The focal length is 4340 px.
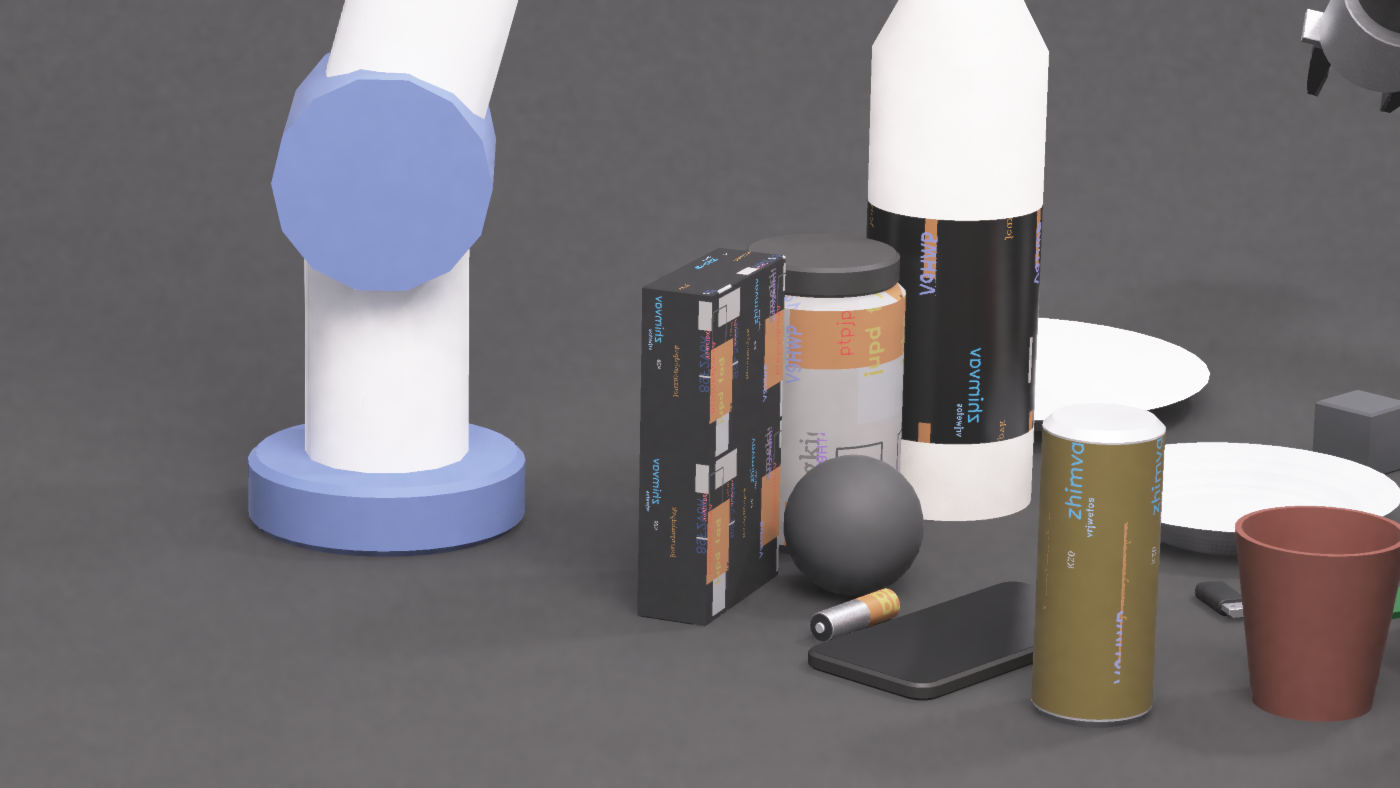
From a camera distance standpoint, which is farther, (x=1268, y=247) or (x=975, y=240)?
(x=1268, y=247)

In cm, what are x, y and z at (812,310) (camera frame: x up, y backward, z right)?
(4.0, -208.1, 5.4)

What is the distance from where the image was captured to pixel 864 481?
79.94 inches

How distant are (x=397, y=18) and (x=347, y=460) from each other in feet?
0.726

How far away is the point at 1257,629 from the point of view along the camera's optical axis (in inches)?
74.77

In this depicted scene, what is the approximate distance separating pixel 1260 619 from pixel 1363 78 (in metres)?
0.677

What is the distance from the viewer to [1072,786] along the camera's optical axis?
1.815m

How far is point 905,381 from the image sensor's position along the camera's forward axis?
7.115 ft

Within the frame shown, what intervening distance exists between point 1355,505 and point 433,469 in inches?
18.25

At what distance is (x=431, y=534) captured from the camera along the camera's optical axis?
2.104 m

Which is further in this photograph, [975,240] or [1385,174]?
[1385,174]

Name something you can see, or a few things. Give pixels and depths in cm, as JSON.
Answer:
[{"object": "can", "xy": [1098, 564], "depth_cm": 186.2}, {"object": "cup", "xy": [1316, 607], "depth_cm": 187.7}]

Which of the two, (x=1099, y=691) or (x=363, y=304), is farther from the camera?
(x=363, y=304)

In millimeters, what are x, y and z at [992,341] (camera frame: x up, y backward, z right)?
(26, -2160, 146)

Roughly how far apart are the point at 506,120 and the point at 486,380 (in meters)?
0.717

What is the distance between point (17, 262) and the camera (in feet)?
8.774

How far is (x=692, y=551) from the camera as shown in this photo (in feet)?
6.572

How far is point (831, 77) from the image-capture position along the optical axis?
129.69 inches
